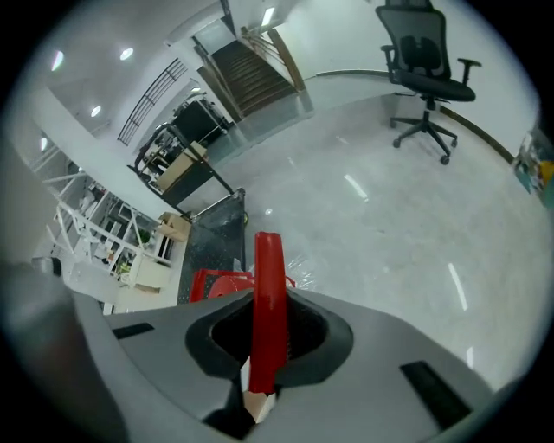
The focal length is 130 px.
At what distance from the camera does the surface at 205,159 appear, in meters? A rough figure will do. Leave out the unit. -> 1.46
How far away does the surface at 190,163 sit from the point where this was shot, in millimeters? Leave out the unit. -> 1203
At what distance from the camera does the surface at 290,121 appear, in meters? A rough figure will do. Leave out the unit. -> 0.97
